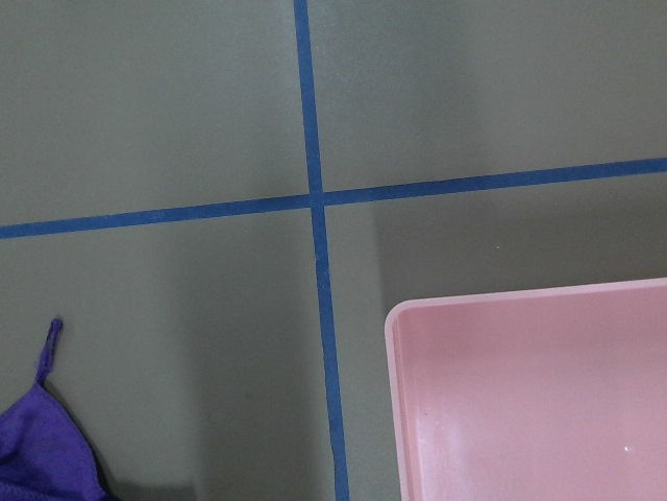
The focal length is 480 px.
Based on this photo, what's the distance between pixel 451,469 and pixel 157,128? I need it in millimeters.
329 mm.
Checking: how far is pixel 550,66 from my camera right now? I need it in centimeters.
34.6 cm.
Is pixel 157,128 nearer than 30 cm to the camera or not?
No.
